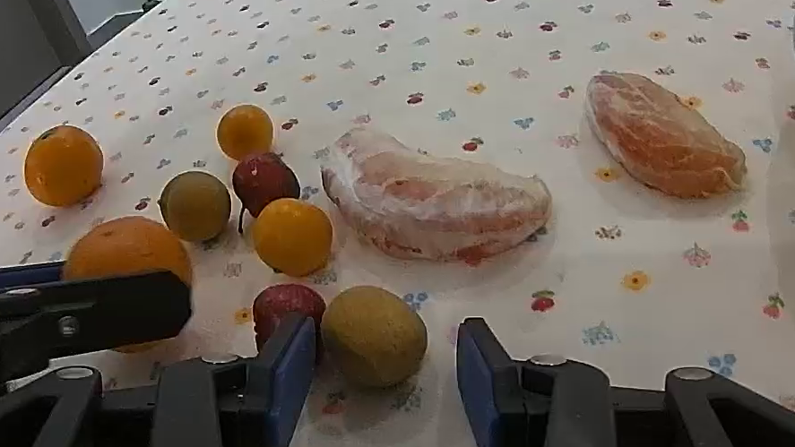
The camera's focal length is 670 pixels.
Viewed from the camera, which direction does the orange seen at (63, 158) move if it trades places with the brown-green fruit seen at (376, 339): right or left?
right
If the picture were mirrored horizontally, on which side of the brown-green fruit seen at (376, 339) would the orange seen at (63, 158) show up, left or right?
right
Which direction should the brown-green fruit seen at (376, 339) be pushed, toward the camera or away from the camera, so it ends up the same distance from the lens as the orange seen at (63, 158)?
away from the camera
